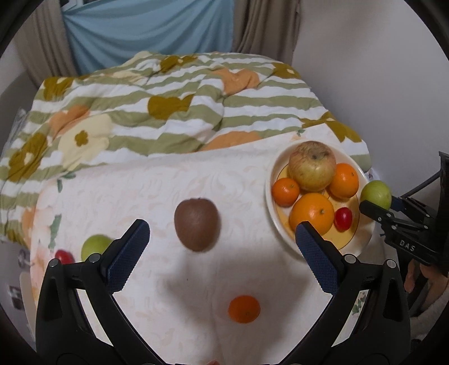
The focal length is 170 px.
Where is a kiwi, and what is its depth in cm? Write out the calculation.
Position in the image: (197, 218)
Edge pixels: (174, 225), (219, 224)
Span in the image = sqrt((219 - 174)^2 + (225 - 224)^2) = 45 px
Physical span ≈ 5.1 cm
Distance from the camera = focal length * physical span / span in the image = 170 * 5.1 / 45 = 19.3 cm
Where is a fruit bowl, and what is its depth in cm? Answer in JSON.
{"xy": [351, 241], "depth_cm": 19.1}
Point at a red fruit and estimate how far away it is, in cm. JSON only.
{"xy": [343, 214], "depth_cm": 19.4}
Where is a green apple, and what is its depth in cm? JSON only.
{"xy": [97, 243], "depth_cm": 14.7}
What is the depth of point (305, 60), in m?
0.88
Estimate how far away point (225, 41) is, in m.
1.09
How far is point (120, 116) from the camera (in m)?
0.54
